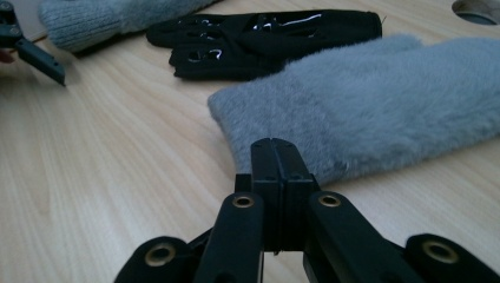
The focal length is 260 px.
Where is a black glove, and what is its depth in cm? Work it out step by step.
Pixel: (231, 46)
Opposite edges: (174, 48), (361, 42)
Apparent size = sqrt((361 - 174)^2 + (48 - 42)^2) = 187 px
Physical size ≈ 16.2 cm
Depth = focal length * physical size / apparent size = 260 * 16.2 / 187 = 22.5 cm
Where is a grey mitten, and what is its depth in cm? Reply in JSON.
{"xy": [382, 103], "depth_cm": 15.4}
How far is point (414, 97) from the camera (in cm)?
15.6
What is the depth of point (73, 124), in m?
0.209
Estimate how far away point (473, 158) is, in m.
0.162
